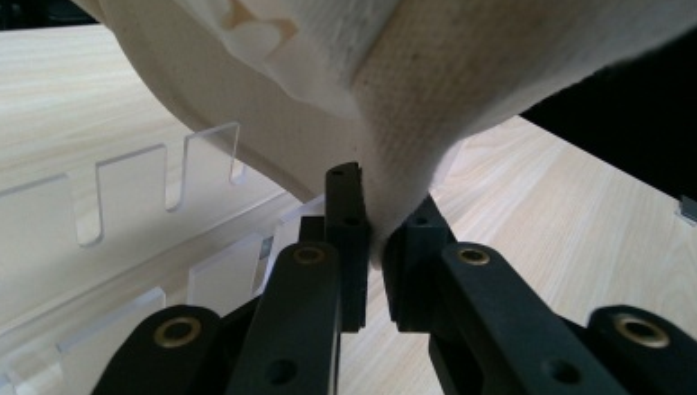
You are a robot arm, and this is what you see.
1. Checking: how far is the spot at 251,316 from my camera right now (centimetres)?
It's roughly 7.1 cm from the lens.
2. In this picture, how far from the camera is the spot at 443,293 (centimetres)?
Estimated at 7.5 cm.
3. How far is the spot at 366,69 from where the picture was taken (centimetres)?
Around 6.5 cm.
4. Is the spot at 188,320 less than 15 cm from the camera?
yes
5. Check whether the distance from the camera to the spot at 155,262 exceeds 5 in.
yes
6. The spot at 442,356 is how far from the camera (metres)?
Estimated at 0.078 m.
